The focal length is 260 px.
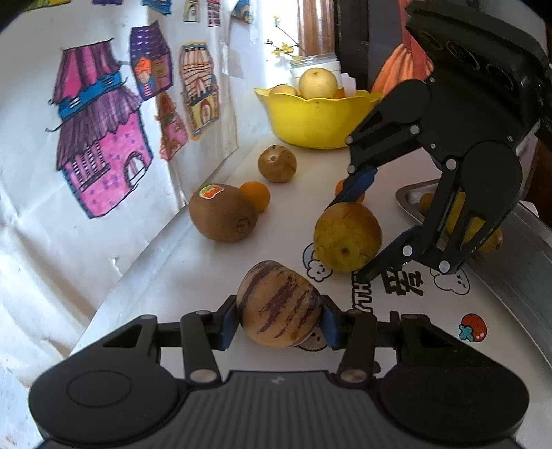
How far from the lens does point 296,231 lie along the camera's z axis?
0.239m

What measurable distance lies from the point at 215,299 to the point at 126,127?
5.45 inches

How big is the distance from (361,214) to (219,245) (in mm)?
125

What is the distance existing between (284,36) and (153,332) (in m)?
0.520

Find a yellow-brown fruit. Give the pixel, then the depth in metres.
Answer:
(347, 236), 0.164 metres

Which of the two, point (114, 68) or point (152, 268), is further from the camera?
point (152, 268)

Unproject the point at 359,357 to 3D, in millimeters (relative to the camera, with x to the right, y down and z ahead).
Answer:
(24, 35, 68)

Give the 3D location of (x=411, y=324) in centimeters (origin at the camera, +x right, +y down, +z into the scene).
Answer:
(5.3, 3.4, 8.7)

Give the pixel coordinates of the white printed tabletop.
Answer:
[441,309]

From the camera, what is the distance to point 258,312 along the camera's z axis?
0.411ft

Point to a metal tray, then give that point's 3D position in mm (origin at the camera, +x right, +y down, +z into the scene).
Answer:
(407, 197), at (151, -50, 270)

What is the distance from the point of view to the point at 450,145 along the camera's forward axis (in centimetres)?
12.8

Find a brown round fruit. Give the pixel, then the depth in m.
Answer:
(277,163), 0.299 m

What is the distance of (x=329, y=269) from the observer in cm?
20.0

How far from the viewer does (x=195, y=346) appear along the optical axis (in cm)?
7.5

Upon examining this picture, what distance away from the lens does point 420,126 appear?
14.6cm

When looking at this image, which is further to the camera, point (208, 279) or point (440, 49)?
point (208, 279)

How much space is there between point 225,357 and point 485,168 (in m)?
0.195

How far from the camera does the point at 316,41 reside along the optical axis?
397 millimetres

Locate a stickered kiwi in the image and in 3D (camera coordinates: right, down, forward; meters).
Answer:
[222, 212], at (-0.045, -0.022, 0.204)

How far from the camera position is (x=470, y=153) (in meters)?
0.118

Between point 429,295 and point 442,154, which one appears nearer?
point 442,154
